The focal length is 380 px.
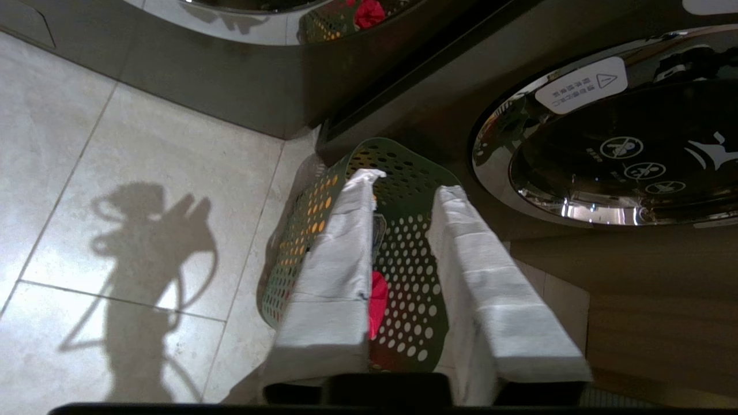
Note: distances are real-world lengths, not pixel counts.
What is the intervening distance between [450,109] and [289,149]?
0.448 m

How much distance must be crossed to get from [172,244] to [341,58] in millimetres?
491

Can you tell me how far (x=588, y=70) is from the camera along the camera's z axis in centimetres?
42.9

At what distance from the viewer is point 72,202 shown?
671mm

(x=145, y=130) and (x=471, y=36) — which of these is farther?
(x=145, y=130)

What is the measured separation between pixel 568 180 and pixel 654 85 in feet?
0.881

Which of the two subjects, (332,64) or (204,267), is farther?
(204,267)

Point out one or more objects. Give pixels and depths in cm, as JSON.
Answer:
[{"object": "basket", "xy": [403, 259], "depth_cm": 81.7}]

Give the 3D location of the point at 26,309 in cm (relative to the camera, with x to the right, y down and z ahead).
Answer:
(-56.5, 16.2, 62.0)

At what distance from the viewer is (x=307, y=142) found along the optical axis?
920mm

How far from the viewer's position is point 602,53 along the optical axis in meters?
0.405

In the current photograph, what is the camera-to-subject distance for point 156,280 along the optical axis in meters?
0.716

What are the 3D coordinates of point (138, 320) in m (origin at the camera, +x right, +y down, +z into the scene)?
(-0.424, 0.201, 0.693)

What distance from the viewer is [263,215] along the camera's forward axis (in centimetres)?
83.8

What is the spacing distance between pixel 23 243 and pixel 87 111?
0.846 feet

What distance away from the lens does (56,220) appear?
655 millimetres

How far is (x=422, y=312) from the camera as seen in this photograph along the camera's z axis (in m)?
0.717
